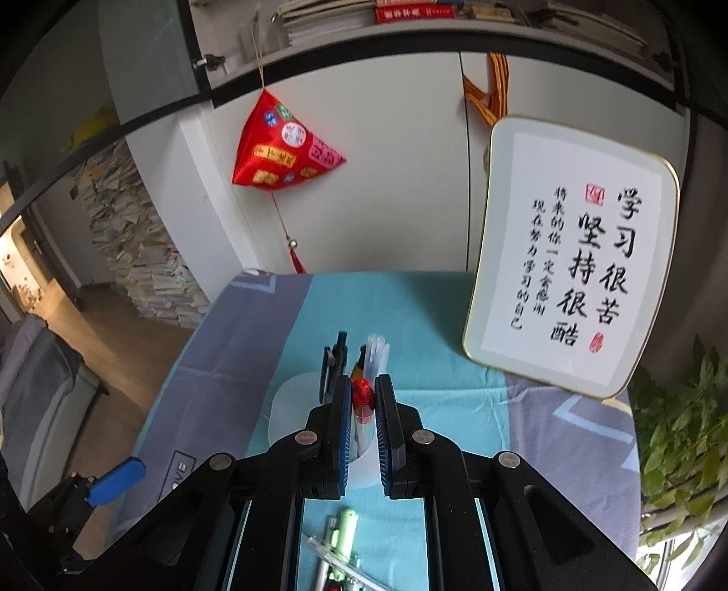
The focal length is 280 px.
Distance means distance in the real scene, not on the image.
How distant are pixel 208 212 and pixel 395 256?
454mm

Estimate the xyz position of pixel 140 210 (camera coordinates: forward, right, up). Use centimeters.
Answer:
(71.4, -78.1, 35.3)

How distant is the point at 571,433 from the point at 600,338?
0.307ft

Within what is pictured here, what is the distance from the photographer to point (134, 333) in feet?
4.251

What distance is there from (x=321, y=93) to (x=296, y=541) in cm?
55.4

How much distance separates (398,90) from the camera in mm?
358

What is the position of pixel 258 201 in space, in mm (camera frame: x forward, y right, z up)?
(584, -240, 254)

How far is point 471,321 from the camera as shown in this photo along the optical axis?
0.258m

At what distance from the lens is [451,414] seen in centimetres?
23.9

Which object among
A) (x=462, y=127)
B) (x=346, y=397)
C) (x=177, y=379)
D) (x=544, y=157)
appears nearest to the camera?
(x=346, y=397)

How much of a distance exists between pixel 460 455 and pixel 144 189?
101.6cm

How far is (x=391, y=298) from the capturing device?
1.179ft

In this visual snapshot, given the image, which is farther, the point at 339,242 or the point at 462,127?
the point at 339,242

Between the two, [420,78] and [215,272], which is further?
[215,272]

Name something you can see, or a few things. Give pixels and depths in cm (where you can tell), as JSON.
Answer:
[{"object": "red-capped pen", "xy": [362, 392], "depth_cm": 11.8}, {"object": "leafy plant", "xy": [681, 454]}, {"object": "cup", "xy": [291, 409], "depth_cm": 18.1}]

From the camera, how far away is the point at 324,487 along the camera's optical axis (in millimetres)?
67

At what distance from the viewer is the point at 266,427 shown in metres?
0.262

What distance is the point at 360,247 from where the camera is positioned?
62.0 centimetres
